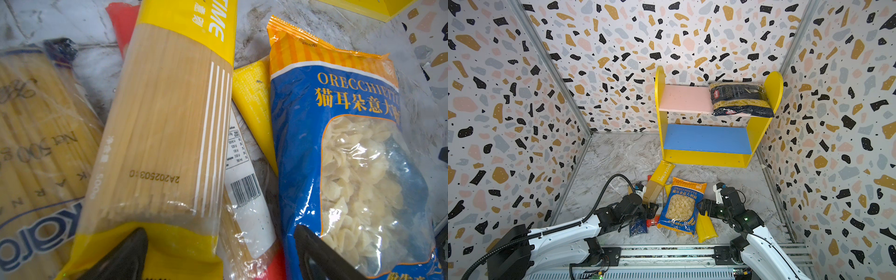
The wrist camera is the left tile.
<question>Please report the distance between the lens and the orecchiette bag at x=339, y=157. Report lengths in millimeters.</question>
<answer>137 mm</answer>
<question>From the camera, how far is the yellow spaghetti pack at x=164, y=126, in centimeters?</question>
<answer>9.9 cm</answer>
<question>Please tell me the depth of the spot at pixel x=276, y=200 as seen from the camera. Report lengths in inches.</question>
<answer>7.0 in</answer>
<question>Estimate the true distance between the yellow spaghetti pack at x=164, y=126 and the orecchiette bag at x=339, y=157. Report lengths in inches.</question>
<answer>5.7 in</answer>
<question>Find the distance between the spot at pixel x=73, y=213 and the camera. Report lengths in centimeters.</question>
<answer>9.3 cm</answer>
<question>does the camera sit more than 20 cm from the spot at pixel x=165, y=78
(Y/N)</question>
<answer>N</answer>
